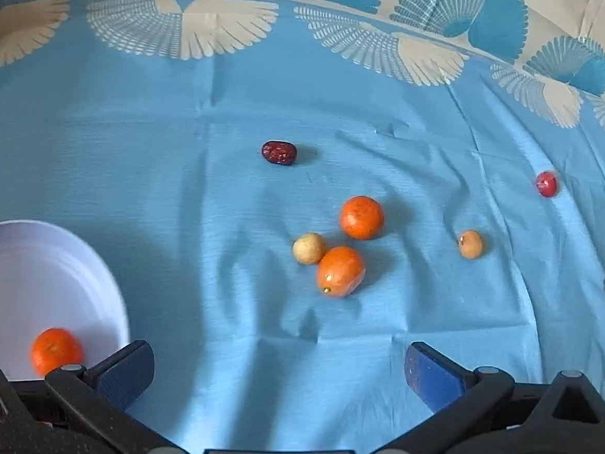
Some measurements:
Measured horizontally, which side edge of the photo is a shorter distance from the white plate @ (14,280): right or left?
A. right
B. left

B

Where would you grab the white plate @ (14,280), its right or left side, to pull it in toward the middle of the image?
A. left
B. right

B

